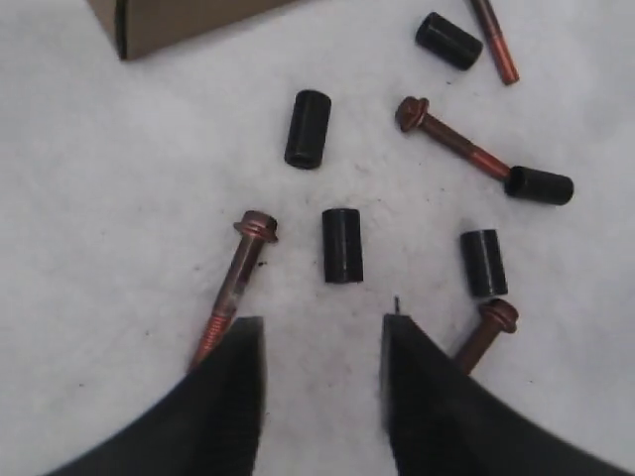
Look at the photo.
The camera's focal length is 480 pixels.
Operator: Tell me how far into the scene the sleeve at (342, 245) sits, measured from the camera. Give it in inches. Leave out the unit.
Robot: 8.6
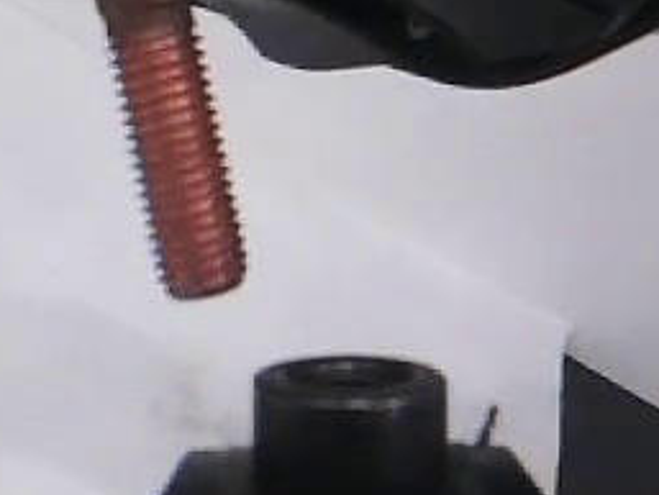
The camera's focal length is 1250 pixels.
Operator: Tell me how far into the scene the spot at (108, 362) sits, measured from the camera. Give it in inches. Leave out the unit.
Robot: 22.1
